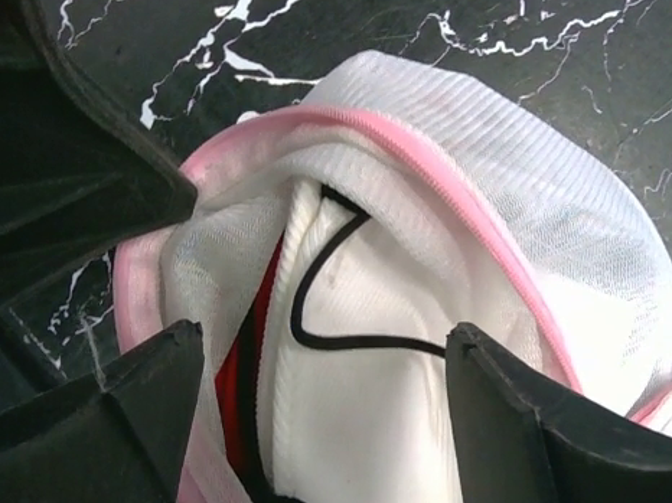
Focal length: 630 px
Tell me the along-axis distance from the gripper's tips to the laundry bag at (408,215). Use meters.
Looks like 0.022 m.
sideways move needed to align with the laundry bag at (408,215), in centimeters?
About 2.2 cm right.
